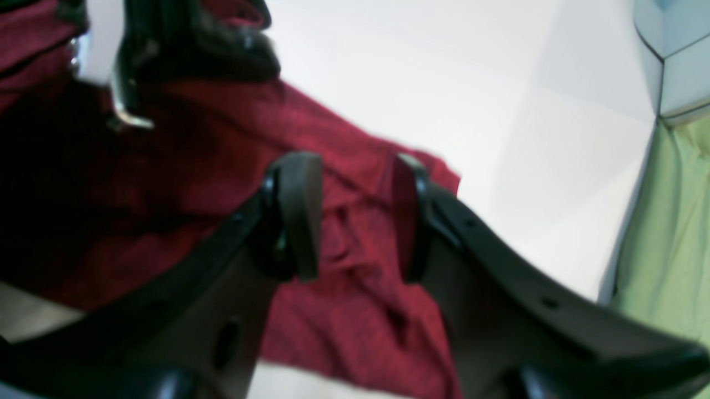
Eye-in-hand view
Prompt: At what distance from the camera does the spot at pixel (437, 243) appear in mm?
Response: Its depth is about 82 mm.

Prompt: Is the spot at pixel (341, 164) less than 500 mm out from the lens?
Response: Yes

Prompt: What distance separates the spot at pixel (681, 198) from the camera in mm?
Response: It's about 337 mm away.

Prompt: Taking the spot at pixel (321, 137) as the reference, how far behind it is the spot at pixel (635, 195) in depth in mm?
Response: Close to 107 mm.

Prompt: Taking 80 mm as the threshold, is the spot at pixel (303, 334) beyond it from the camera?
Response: Yes

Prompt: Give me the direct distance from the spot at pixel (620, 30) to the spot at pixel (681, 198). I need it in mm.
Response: Straight line: 211 mm.

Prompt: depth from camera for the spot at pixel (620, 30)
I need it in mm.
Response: Looks like 363 mm.

